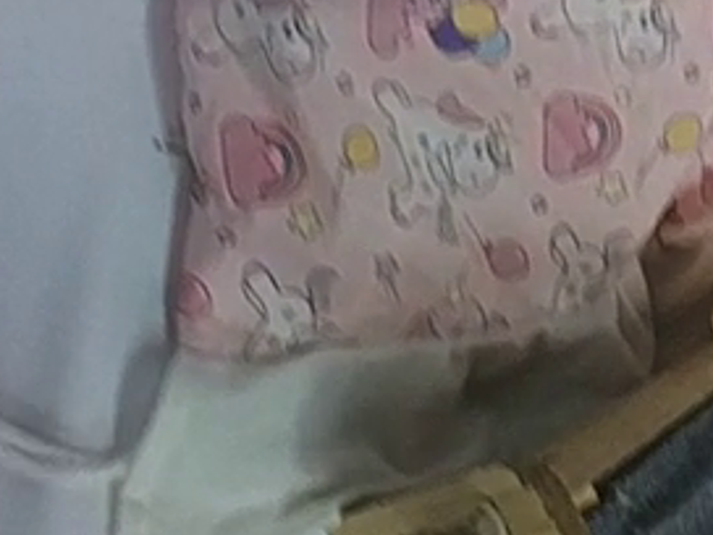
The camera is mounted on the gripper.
Tell me if the spot at (352, 447) is nearer to the camera than 0.7 meters. Write 1 for yes and 0 for no.
1
Tell me if the spot at (622, 30) is nearer to the camera than 0.16 meters. Write 1 for yes and 0 for no.
0
Tell me if the quilt at pixel (465, 108) is nearer to the camera than 0.7 meters. Write 1 for yes and 0 for no.
1
Tell me if the spot at (567, 237) is nearer to the camera than 0.16 meters. Write 1 for yes and 0 for no.
0
Tell me if the spot at (95, 342) is nearer to the camera than 0.5 meters. Write 1 for yes and 0 for no.
1
